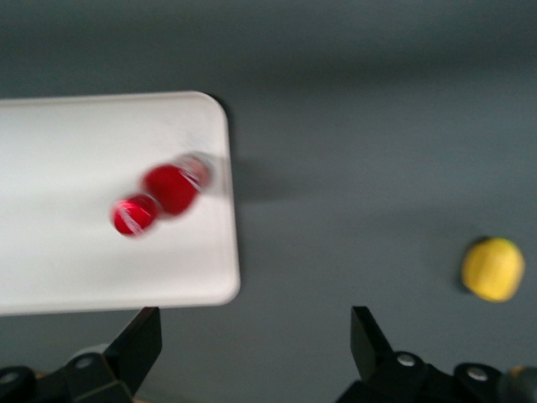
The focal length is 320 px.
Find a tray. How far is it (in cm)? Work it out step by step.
Pixel: (85, 269)
Edges: (111, 96), (120, 309)
Apparent span = sqrt((120 - 111)**2 + (309 - 96)**2) = 213 px
Actual span ~ 27.0 cm
Distance from the camera = focal length * actual span / apparent span = 320 * 27.0 / 213 = 40.6 cm
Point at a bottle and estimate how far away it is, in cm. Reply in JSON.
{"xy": [167, 189], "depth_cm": 25.7}
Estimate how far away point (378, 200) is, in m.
0.405
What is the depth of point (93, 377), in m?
0.089
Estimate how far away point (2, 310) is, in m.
0.423
